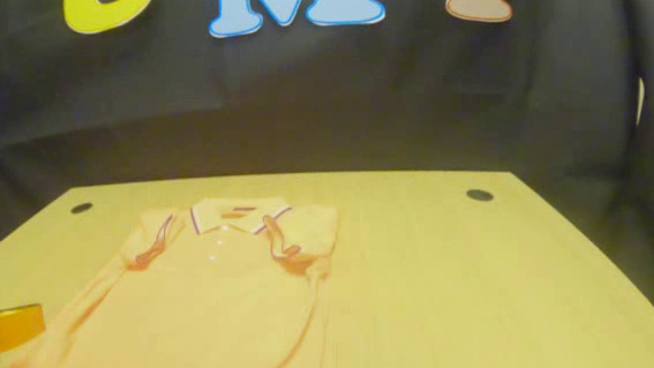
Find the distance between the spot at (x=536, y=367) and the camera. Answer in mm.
The depth is 270 mm.
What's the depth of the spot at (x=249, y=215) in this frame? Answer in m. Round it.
Its depth is about 0.60 m.
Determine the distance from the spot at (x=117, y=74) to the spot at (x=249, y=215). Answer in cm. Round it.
Estimated: 51 cm.
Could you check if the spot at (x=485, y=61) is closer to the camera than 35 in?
yes
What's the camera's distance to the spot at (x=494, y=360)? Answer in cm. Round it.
29 cm from the camera.
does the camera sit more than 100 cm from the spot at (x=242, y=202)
no
